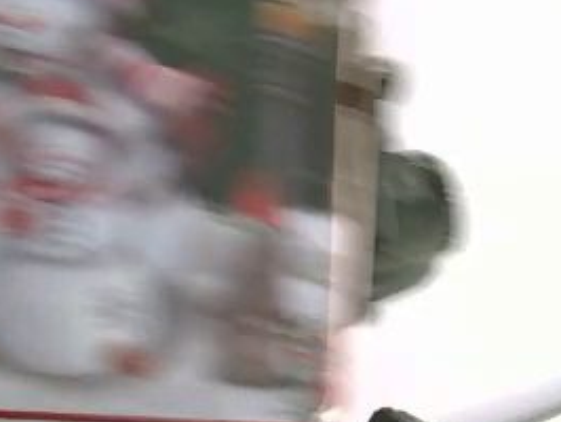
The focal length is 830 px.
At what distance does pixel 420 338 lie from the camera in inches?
36.13

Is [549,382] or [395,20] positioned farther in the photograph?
[549,382]

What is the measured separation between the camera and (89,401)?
20.0 cm

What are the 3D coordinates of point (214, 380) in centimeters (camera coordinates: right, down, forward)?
(-1.7, 4.4, 20.9)

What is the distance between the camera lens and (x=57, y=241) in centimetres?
20.6

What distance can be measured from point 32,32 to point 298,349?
0.108 metres

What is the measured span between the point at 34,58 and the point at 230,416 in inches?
4.17

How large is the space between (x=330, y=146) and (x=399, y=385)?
0.733 m

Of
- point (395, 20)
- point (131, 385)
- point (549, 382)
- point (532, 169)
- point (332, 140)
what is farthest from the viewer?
point (549, 382)

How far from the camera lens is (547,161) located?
923 mm

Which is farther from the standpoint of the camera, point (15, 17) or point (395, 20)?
point (395, 20)

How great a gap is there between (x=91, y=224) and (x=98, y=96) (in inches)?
1.33

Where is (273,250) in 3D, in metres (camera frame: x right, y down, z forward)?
(-0.002, 0.010, 0.219)

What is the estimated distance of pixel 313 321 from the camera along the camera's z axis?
21.8cm

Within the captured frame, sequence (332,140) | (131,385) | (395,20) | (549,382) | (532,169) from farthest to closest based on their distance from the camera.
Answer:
(549,382) > (532,169) > (395,20) > (332,140) > (131,385)

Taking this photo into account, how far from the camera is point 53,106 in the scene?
21.2 cm

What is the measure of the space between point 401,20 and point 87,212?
66.5 cm

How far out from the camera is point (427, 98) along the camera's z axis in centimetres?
85.8

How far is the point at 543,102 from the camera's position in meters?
0.904

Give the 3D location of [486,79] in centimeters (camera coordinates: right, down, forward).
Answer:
(19.8, -12.6, 87.5)

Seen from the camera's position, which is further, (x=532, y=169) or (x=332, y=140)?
(x=532, y=169)

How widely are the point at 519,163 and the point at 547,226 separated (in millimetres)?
83

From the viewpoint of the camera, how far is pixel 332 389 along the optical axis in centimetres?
21.6
